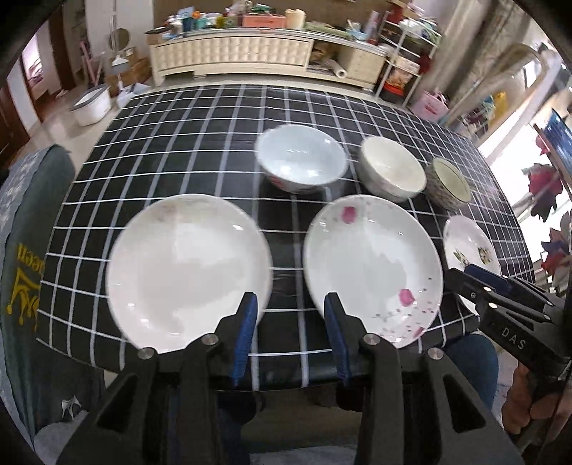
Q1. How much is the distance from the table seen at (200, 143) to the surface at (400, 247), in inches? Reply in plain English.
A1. Straight line: 12.7 inches.

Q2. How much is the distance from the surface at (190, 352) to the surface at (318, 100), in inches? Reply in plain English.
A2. Straight line: 19.4 inches.

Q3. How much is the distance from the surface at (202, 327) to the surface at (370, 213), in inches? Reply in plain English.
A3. Straight line: 8.9 inches.

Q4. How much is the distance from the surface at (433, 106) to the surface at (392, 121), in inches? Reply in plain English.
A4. Straight line: 56.0 inches.

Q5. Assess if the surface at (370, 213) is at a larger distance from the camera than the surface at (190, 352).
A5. Yes

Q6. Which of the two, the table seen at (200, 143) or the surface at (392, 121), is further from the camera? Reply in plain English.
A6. The surface at (392, 121) is deeper.

